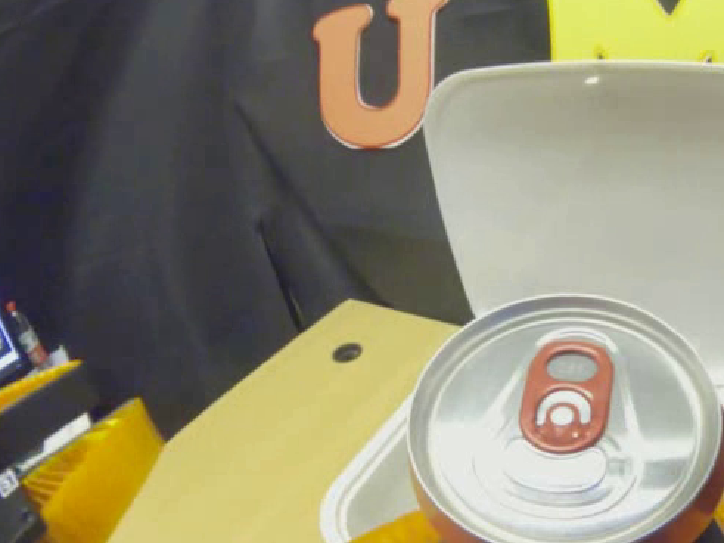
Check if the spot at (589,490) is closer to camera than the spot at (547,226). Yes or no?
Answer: yes
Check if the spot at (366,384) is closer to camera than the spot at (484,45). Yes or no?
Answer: no
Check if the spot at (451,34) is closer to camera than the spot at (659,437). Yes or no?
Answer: no
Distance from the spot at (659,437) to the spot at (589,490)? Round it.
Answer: 2cm
